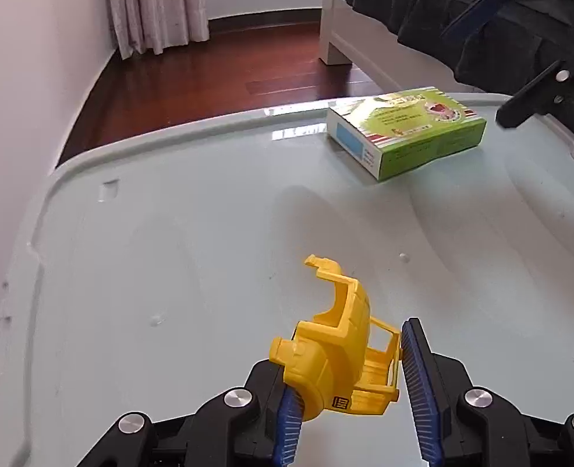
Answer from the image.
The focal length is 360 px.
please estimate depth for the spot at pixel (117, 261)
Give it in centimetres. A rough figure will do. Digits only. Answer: 26
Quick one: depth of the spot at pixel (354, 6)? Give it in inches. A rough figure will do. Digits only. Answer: 33
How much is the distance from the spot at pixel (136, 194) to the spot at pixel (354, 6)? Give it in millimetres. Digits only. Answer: 862
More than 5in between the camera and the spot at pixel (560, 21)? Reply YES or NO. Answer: YES
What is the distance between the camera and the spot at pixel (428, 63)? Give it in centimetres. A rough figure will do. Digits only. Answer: 72
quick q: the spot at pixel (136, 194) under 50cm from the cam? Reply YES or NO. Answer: YES
